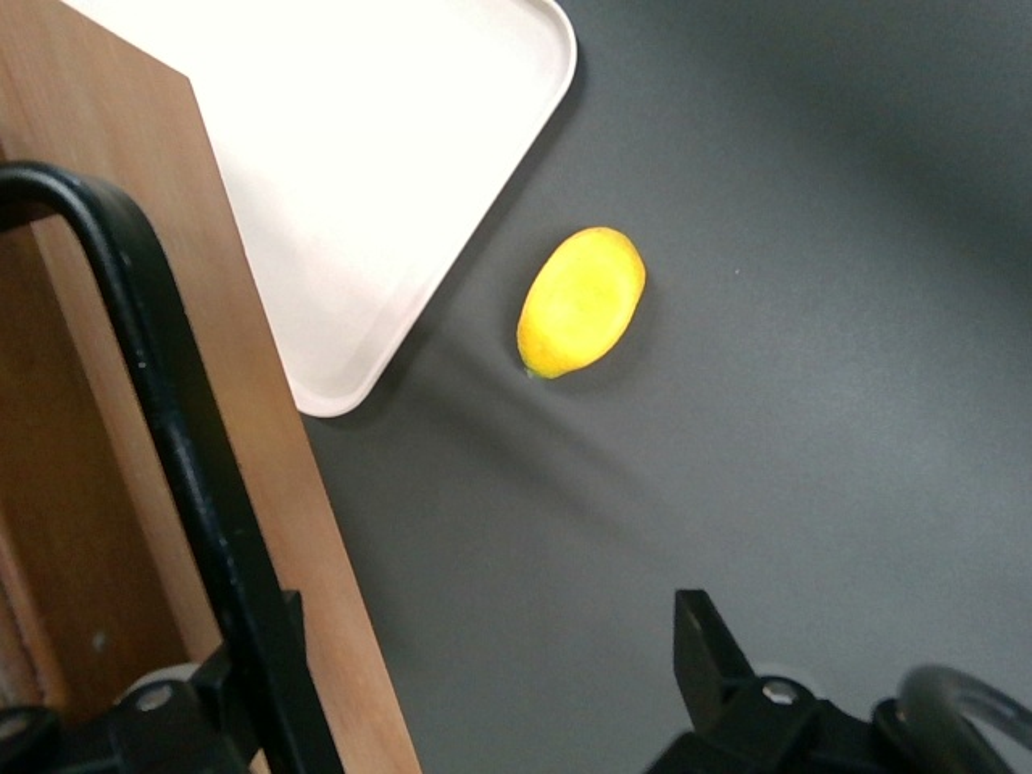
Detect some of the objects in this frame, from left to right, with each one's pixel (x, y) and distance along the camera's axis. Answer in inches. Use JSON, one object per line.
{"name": "wooden box", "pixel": [100, 586], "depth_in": 5.0}
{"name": "white tray", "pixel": [358, 145], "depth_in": 14.1}
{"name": "yellow lemon", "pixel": [584, 299], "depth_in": 12.6}

